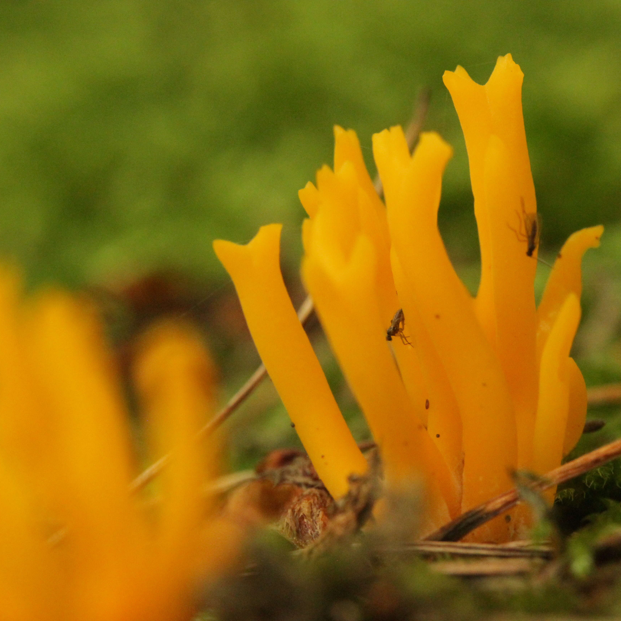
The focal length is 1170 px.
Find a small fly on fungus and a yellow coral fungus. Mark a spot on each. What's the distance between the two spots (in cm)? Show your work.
Small fly on fungus: at (527, 229), depth ≈ 8.6 cm
Yellow coral fungus: at (446, 337), depth ≈ 8.5 cm
Gap across the image ≈ 1.0 cm
Depth gap = 8.6 − 8.5 = 0.1 cm
Total distance = √(gap across the image² + depth gap²) = √(1.0² + 0.1²) = 1.0 cm
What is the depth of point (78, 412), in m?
0.068
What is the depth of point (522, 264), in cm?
8.7
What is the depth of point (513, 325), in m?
0.088
